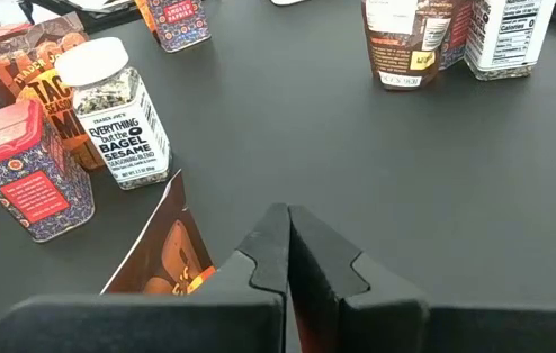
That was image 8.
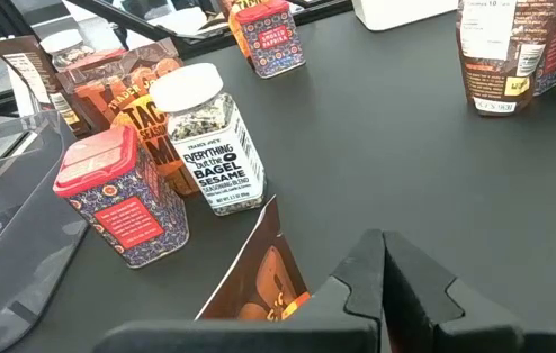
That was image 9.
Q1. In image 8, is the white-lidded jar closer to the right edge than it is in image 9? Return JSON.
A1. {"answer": "no"}

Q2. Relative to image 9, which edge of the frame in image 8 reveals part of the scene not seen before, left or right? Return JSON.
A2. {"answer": "right"}

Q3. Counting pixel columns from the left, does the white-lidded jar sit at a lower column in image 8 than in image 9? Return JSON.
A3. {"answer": "yes"}

